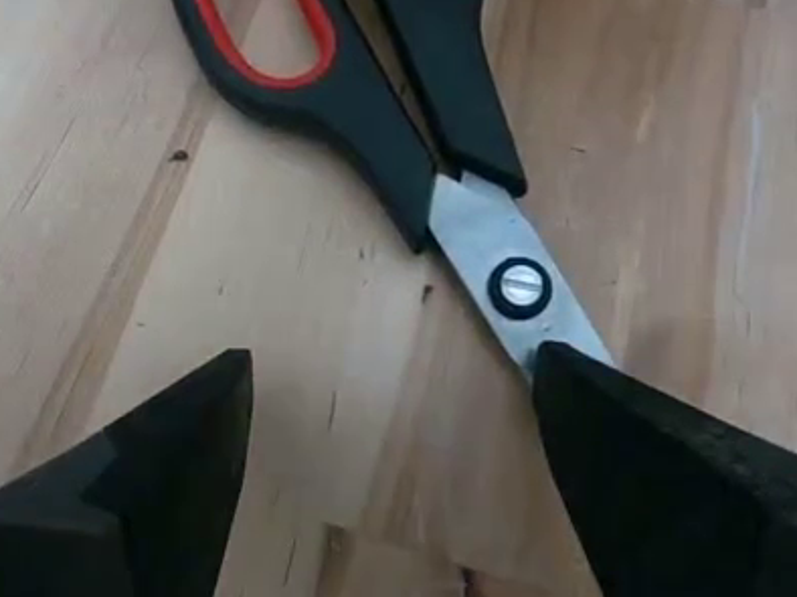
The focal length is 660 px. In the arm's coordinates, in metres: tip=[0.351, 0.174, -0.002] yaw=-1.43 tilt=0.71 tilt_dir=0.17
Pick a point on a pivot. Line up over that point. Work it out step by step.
Pivot: at (520, 288)
Going straight down, the gripper lands at: (393, 374)
Error right in the image ≈ 0.022 m
Error up in the image ≈ 0.013 m
Image right, in the arm's axes = (cos(yaw), sin(yaw)) = (cos(-1.43), sin(-1.43)) = (0.140, -0.990)
Image up, in the arm's axes = (-sin(yaw), cos(yaw)) = (0.990, 0.140)
Move = error right · image right + error up · image up = 0.022 · (0.140, -0.990) + 0.013 · (0.990, 0.140) = (0.016, -0.020) m
Goal = tip + move = (0.351, 0.174) + (0.016, -0.020) = (0.367, 0.154) m
Distance to move = √(0.016² + (-0.020)²) = 0.026 m
Lined up before the move (within 0.02 m)? 0.026 ≥ 0.02, so no
